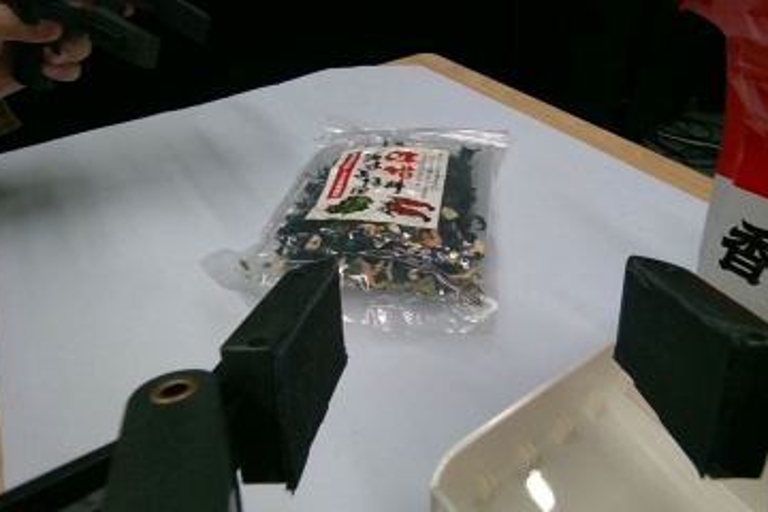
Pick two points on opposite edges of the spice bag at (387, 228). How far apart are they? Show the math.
Actual size ~ 17.0 cm
Opposite edges: (270, 220), (487, 235)
Size in pixels = sqrt((487 - 270)**2 + (235 - 220)**2) = 218 px
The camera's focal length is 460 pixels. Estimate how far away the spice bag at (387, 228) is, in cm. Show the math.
Depth = focal length * actual size / size in pixels = 460 * 17.0 / 218 = 35.9 cm
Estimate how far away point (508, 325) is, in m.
0.306
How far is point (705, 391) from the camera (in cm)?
7.4
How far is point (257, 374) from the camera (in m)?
0.067
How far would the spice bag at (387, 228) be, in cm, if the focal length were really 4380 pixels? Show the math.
Depth = focal length * actual size / size in pixels = 4380 * 17.0 / 218 = 341.6 cm
